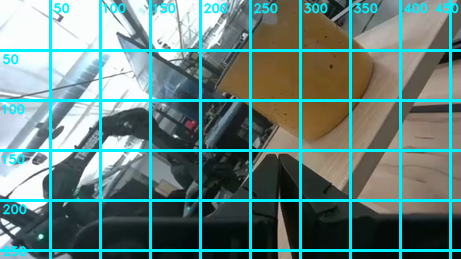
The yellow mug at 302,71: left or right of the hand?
right

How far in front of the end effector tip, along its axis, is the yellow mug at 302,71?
8.7 cm

